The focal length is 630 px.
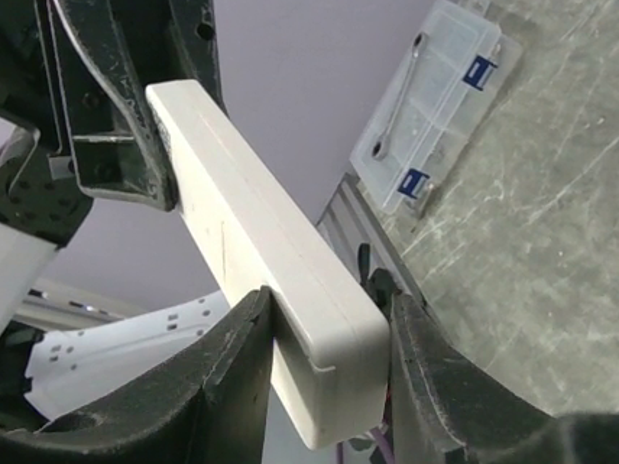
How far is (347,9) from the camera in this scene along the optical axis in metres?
0.702

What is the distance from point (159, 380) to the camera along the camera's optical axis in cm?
9.4

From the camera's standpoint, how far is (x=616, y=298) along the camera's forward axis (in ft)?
1.251

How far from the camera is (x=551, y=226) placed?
453 millimetres

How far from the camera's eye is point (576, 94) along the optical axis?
47.2 centimetres

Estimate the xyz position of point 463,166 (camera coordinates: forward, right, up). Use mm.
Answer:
(583, 146, 61)

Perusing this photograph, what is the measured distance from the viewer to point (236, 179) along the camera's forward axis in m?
0.171

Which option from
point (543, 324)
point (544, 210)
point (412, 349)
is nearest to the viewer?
point (412, 349)

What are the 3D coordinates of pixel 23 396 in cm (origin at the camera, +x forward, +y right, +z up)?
(52.0, -22.8, -13.2)

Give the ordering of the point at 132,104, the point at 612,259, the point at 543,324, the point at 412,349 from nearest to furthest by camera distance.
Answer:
the point at 412,349 → the point at 132,104 → the point at 612,259 → the point at 543,324

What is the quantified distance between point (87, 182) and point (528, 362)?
31.6 cm

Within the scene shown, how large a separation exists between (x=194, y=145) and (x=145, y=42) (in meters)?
0.091

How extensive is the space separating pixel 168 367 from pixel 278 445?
0.675 metres

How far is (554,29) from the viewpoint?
0.523 meters

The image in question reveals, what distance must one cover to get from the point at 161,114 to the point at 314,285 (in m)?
0.108

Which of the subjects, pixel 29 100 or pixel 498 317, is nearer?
pixel 29 100

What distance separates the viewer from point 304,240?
14.9cm

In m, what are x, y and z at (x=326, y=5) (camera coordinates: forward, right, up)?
(0.696, 0.019, 0.253)

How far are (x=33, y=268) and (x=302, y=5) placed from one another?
0.418 meters

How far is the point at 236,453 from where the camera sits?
92 mm

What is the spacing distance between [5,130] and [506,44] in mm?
539

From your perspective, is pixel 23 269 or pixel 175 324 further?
pixel 175 324

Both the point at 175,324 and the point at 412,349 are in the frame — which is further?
the point at 175,324
